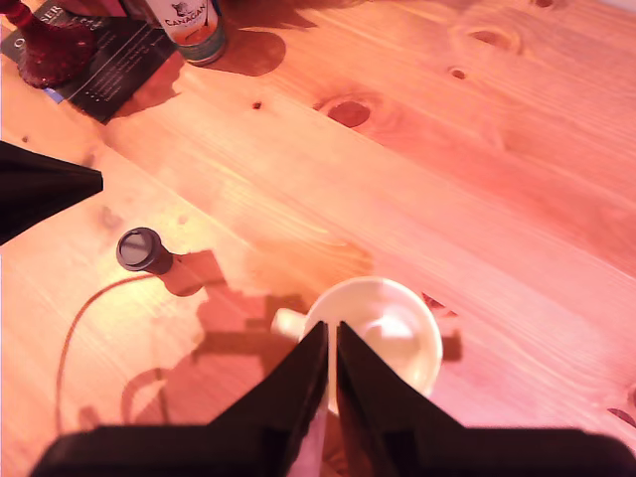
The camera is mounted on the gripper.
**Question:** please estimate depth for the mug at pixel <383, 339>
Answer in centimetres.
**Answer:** Roughly 28.8 cm

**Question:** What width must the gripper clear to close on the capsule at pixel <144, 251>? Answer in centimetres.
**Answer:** Roughly 4.5 cm

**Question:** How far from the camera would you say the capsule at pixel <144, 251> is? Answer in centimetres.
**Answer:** Roughly 35.5 cm

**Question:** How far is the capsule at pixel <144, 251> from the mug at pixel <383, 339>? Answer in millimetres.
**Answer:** Roughly 198 mm

